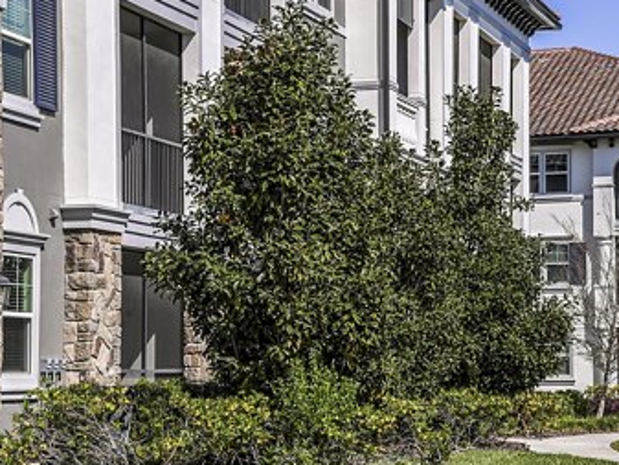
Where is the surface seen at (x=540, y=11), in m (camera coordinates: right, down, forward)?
(6.34, -6.04, 41.71)

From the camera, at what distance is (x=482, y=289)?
26605mm

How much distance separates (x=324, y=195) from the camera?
18271 mm

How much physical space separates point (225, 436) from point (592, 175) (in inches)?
1564

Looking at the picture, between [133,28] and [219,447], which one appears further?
[133,28]

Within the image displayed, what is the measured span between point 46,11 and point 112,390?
5469mm

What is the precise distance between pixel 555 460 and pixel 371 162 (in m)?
5.69

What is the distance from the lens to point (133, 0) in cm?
2199

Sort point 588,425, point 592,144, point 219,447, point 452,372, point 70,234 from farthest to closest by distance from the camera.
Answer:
point 592,144 > point 588,425 > point 452,372 > point 70,234 > point 219,447

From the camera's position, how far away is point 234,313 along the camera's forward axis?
17969 millimetres

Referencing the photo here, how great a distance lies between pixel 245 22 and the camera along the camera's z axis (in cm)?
2618

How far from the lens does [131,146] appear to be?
22.9 meters

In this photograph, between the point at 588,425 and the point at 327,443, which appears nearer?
the point at 327,443

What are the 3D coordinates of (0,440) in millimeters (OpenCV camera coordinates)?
(-2913, 1962, 14491)

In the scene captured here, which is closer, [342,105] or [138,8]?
[342,105]

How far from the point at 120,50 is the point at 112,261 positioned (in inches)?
144

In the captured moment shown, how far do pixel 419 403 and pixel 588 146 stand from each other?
37.2 m

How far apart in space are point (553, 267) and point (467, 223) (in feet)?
93.2

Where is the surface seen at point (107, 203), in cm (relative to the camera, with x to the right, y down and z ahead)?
(-269, -39, 2048)

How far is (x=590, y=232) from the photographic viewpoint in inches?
2162

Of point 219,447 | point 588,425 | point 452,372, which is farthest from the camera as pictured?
point 588,425

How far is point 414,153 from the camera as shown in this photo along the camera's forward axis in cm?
2977

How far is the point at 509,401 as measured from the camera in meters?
25.9
